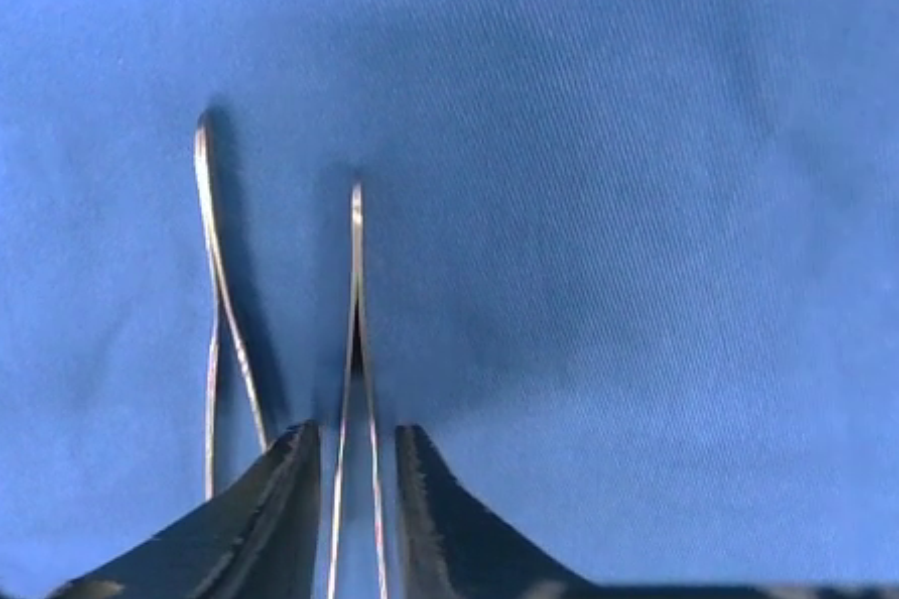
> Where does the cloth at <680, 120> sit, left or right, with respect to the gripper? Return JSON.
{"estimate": "right"}
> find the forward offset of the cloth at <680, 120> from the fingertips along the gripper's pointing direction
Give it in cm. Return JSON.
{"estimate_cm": 2.0}
